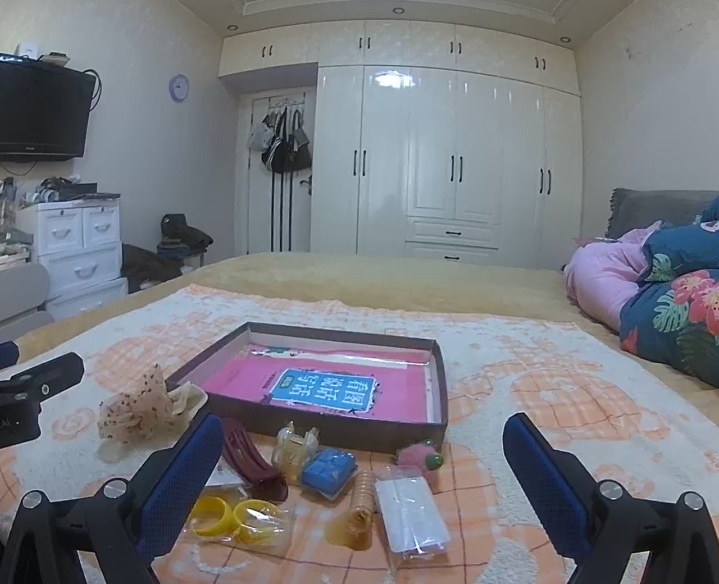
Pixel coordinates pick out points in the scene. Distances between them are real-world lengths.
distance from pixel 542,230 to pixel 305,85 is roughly 2.66 m
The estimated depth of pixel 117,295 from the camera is 1.44 m.
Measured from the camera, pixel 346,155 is 2.72 m away.
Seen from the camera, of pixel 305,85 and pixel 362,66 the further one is pixel 305,85.
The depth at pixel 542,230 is 2.62 m.
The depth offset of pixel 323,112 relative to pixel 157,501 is 2.60 m.
